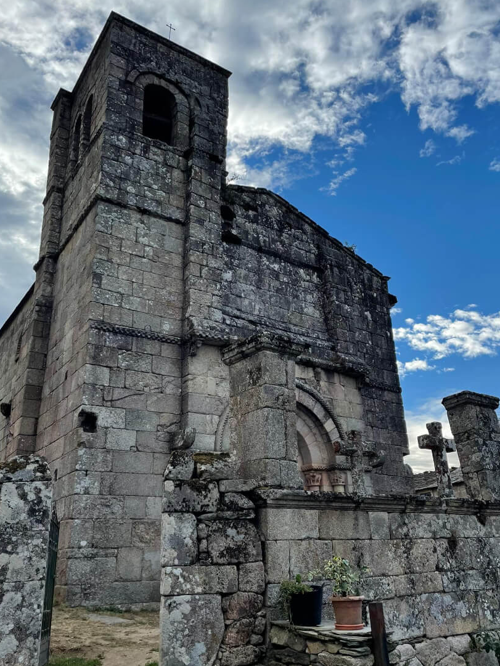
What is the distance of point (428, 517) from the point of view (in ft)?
19.3

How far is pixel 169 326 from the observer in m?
9.80

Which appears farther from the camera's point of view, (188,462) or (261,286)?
(261,286)

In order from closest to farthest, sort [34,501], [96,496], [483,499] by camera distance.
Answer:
[34,501], [483,499], [96,496]

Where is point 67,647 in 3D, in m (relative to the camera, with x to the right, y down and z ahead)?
(-1.71, 2.94, 5.33)

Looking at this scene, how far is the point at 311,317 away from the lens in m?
12.1

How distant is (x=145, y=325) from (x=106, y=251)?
4.71 ft

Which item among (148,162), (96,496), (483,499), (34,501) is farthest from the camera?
(148,162)

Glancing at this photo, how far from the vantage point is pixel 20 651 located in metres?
3.80

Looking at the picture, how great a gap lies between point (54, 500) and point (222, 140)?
7.89 metres

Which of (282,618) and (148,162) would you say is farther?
(148,162)

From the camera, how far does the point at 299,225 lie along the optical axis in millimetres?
12841

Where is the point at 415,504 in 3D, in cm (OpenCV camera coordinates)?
(167, 173, 573)

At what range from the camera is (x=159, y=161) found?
35.7 feet

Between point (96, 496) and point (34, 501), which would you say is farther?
point (96, 496)

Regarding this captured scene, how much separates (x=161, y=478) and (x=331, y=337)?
5.13 m

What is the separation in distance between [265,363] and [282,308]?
6.33 m

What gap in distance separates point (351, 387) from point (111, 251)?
5.53 m

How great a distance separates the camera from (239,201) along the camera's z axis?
1187cm

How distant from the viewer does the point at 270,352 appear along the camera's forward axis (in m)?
5.46

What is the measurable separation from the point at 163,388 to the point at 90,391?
1229 mm

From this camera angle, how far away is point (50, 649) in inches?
207

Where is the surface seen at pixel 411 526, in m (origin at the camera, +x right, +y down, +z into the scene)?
(1.62, 1.94, 5.68)
